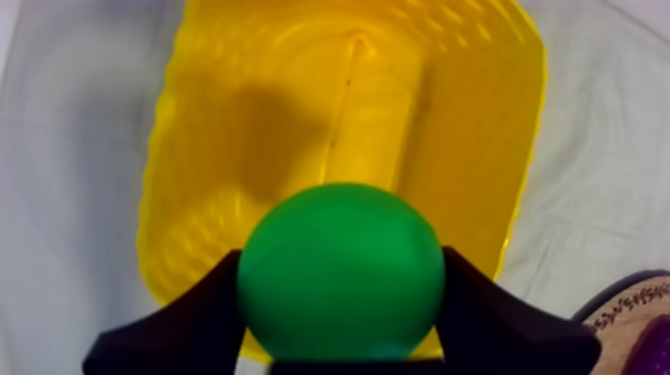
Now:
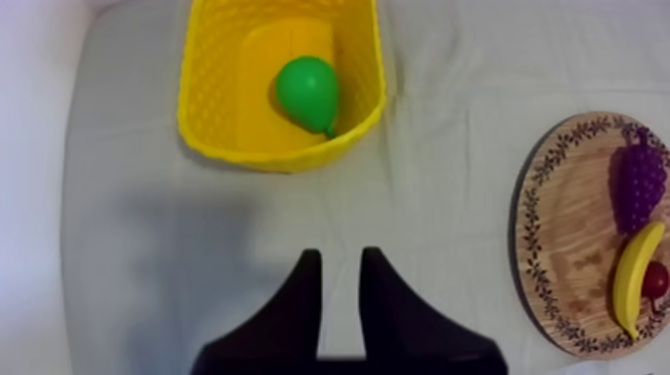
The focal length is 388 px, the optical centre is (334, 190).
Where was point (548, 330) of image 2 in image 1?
out of view
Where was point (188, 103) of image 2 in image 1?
[155, 204]
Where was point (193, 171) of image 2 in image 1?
hidden
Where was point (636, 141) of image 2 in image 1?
out of view
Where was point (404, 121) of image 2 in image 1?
hidden
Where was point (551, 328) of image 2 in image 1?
out of view
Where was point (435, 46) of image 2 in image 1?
[551, 138]
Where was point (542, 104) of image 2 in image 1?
[624, 249]
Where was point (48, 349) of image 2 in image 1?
out of view
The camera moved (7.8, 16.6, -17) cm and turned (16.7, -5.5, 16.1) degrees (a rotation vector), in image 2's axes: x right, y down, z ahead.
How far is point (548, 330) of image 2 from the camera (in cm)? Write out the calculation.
In image 1: out of view, so can't triangulate
Estimated depth ≈ 38.2 cm
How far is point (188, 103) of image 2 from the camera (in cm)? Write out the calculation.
In image 1: (155, 204)
Lens distortion: too large to triangulate
Estimated depth ≈ 34.7 cm
